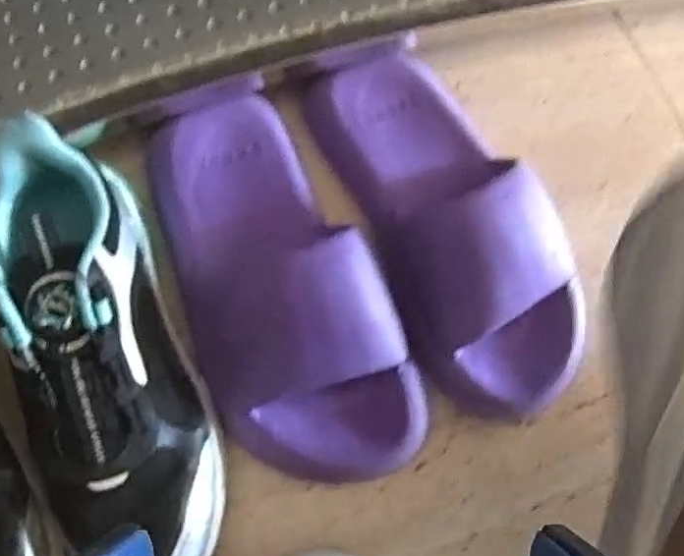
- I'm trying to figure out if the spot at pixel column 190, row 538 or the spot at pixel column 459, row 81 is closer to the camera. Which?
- the spot at pixel column 190, row 538
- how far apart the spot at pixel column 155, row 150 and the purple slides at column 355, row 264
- 15.1 centimetres
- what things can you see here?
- purple slides, a black sneaker with teal trim, a grey bumpy surface, a light floor, gripper tips
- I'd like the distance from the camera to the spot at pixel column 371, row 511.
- 38.8 centimetres
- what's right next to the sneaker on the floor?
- a pair of purple slides is just to the right of it.
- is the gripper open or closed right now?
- it's open, with its two tips well apart at the bottom of the view.
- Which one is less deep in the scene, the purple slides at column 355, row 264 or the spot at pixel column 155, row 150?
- the purple slides at column 355, row 264
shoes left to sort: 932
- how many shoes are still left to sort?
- there are 932 shoes left to sort.
